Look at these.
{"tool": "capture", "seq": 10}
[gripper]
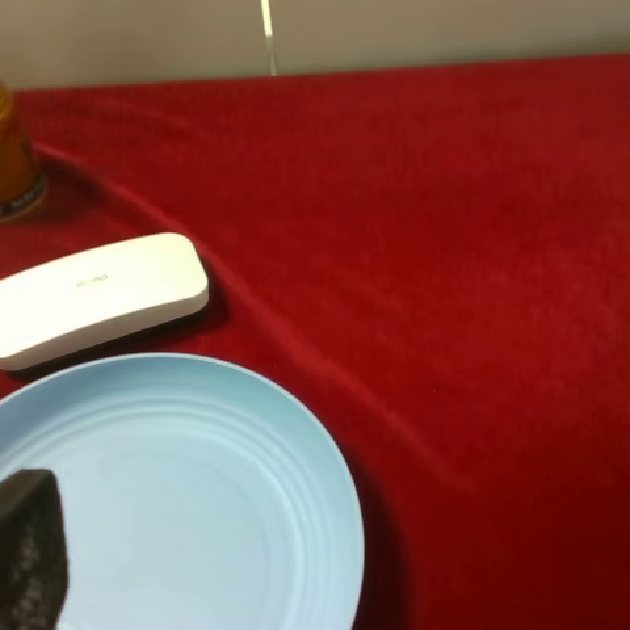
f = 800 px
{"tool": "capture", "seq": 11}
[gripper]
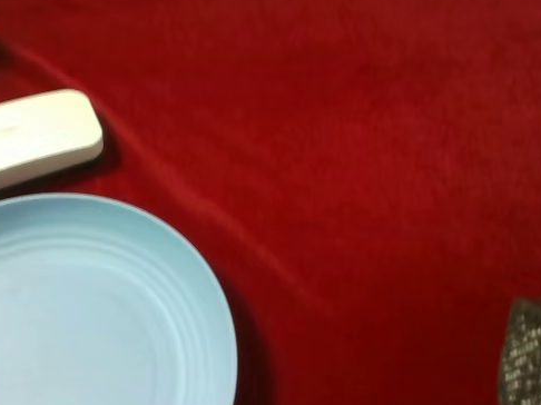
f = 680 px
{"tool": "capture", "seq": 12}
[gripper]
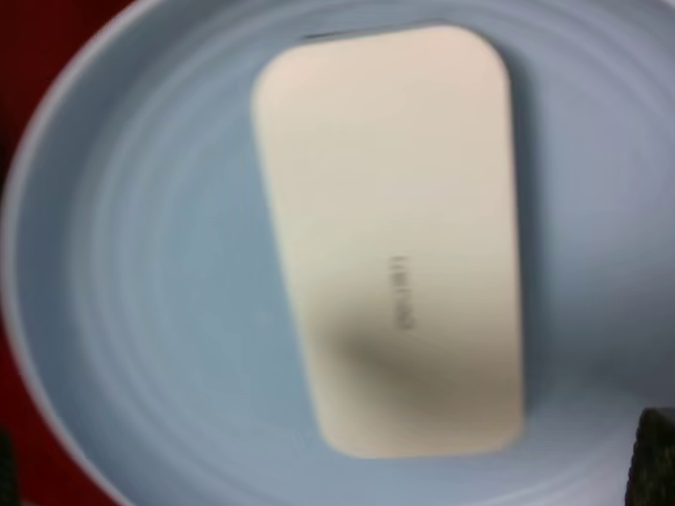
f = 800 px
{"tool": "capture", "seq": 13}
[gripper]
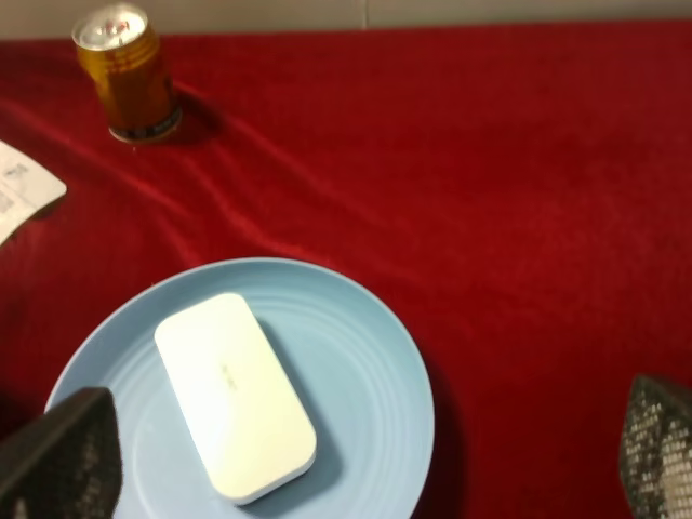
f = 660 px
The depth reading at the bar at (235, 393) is 38.3 cm.
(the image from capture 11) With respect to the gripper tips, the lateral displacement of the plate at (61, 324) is 8.8 cm left.
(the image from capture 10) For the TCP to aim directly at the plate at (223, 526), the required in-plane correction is 5.4 cm left and 17.4 cm down.
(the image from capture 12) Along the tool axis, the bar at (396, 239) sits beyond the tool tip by 9.4 cm.
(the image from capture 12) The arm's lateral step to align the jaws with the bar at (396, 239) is 2.7 cm right.
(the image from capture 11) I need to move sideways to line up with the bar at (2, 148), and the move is 13.6 cm left.
